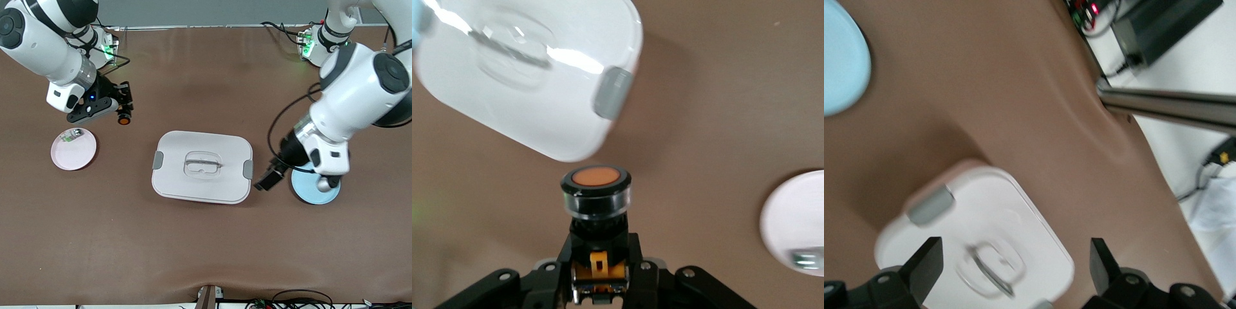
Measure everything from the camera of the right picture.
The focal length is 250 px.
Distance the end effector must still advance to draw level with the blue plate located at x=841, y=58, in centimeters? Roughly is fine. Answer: approx. 24 cm
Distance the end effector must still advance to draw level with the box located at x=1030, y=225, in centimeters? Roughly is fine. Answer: approx. 26 cm
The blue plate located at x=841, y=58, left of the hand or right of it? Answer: left
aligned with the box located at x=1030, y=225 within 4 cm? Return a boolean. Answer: false
